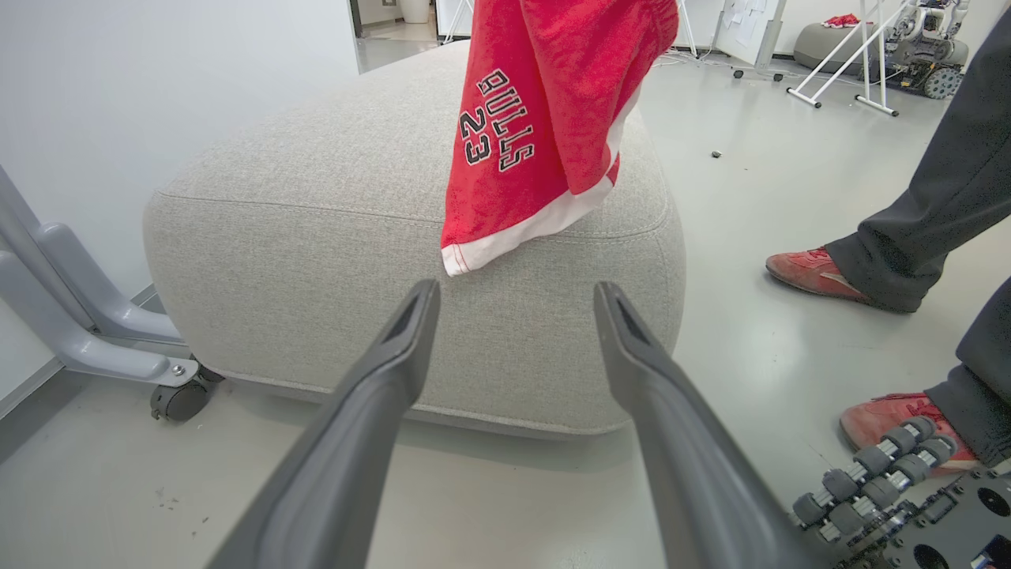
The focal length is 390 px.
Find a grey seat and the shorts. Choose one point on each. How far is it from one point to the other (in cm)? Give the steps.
Grey seat: pixel (316, 236), depth ≈ 32.7 cm
Shorts: pixel (537, 119), depth ≈ 24.0 cm
Gap in the image plane ≈ 19.1 cm
Depth gap = 32.7 - 24.0 = 8.7 cm
Total distance = √(gap in the image plane² + depth gap²) = √(19.1² + 8.7²) = 21.0 cm
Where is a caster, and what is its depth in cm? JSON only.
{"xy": [170, 396], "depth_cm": 48.4}
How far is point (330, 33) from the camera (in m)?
1.036
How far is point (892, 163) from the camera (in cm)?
140.8
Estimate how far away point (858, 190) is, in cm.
118.5
